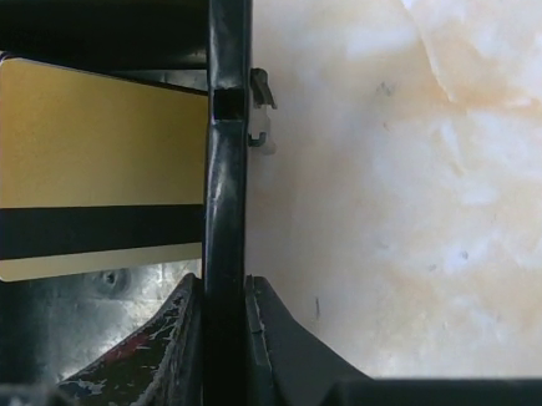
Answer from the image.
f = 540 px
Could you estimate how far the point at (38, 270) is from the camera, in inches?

5.2 in

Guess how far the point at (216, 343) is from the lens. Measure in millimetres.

122 mm

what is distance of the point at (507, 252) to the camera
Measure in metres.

0.196 m

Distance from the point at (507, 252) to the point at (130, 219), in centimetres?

13.3 cm

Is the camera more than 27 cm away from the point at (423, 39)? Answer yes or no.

no

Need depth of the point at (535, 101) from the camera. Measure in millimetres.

194 mm

